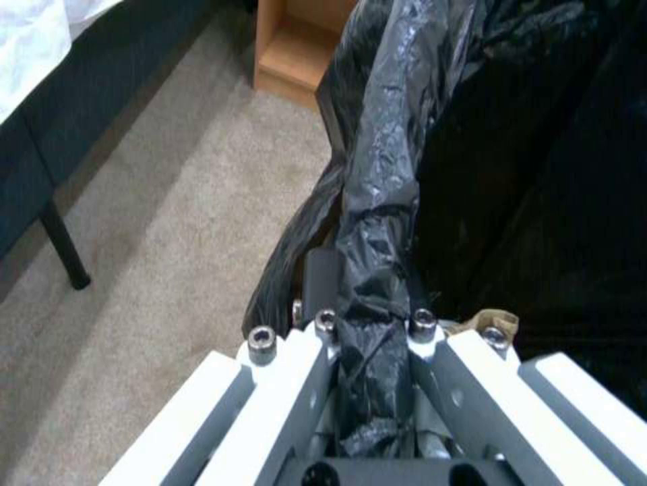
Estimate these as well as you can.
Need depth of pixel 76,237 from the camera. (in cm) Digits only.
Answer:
63.1
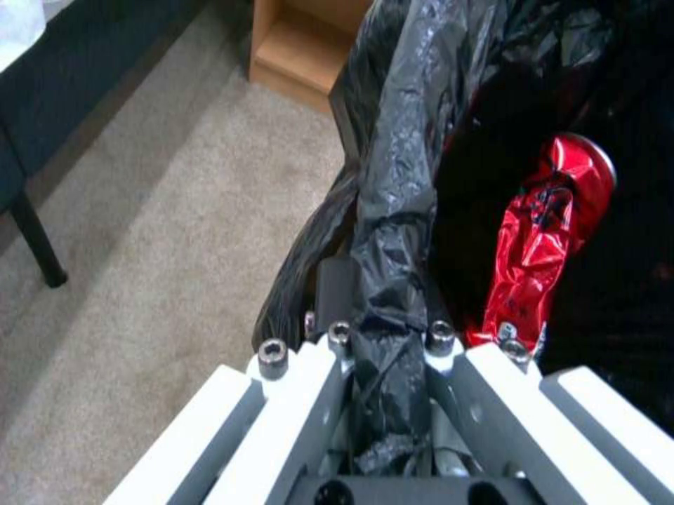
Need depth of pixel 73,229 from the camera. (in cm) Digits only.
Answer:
62.6
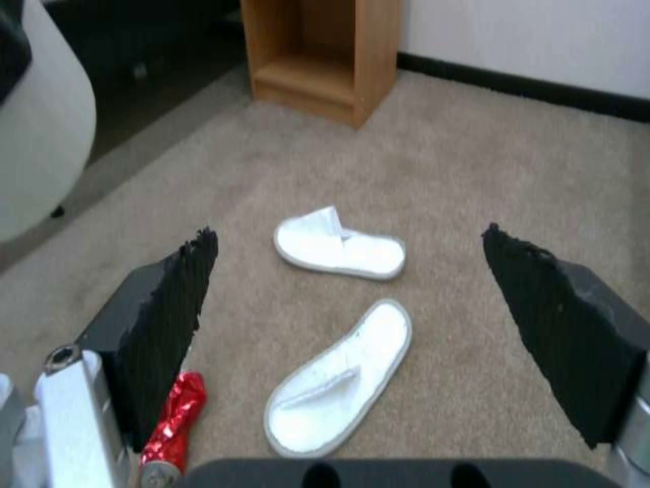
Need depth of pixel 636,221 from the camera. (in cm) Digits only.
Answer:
69.6
